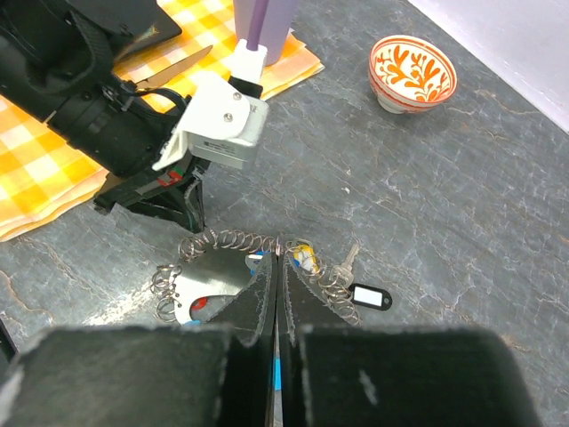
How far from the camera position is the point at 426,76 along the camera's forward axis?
469mm

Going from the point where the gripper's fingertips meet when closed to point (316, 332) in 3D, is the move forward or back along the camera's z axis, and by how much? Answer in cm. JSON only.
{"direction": "back", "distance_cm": 11.4}

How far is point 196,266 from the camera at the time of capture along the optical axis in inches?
13.51

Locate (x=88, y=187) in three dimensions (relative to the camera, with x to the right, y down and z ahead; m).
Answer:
(-0.201, -0.028, 0.357)

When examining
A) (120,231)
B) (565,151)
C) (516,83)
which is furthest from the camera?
(516,83)

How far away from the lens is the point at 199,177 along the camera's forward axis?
0.238 meters

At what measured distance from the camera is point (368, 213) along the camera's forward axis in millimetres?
400

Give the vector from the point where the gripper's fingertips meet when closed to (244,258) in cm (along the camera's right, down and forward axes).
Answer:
(-3.7, 2.4, 20.5)

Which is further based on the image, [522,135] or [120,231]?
[522,135]

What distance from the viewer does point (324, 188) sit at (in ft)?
1.332

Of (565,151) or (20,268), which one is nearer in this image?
(20,268)

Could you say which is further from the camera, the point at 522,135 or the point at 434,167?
the point at 522,135

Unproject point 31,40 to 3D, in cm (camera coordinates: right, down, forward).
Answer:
(-12.5, -8.6, 17.1)

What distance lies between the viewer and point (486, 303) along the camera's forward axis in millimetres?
376

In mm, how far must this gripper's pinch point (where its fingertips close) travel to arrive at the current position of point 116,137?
150

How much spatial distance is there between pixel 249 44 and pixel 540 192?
445mm

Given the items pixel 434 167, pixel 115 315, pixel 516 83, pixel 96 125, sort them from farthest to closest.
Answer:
pixel 516 83 → pixel 434 167 → pixel 115 315 → pixel 96 125

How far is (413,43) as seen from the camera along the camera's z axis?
0.456 meters

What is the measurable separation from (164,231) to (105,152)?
138mm

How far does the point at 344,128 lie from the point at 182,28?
0.853 ft

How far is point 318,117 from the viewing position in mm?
449

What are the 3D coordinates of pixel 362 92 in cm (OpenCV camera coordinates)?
(11.0, -16.9, 48.0)

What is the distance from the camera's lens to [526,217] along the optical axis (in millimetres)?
434

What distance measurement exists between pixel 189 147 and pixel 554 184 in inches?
19.46

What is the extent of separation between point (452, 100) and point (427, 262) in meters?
0.264

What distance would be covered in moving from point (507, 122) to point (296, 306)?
1.788 feet

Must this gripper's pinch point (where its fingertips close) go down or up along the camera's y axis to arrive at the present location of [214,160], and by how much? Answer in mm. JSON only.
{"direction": "up", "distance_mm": 54}
